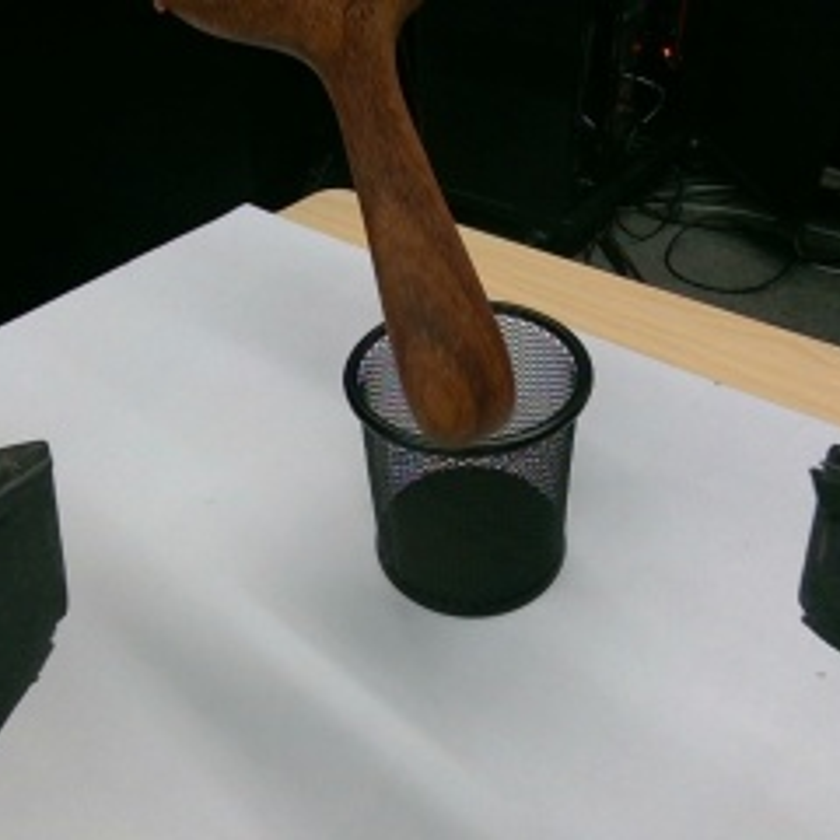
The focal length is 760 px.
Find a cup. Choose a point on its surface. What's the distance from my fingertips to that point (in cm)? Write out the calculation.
Where the fingertips would meet: at (422, 463), depth ≈ 11.2 cm
Cup: at (470, 502), depth ≈ 26.9 cm
Ahead = object depth − fingertip depth = 26.9 − 11.2 = 15.7 cm
Right of the fingertips ≈ 2.9 cm
Down from the fingertips ≈ 2.3 cm
Total distance = √(ahead² + right² + down²) = √(15.7² + 2.9² + 2.3²) = 16.1 cm
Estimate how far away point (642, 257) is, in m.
1.695
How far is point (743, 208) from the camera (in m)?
1.793
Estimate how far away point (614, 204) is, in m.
1.757
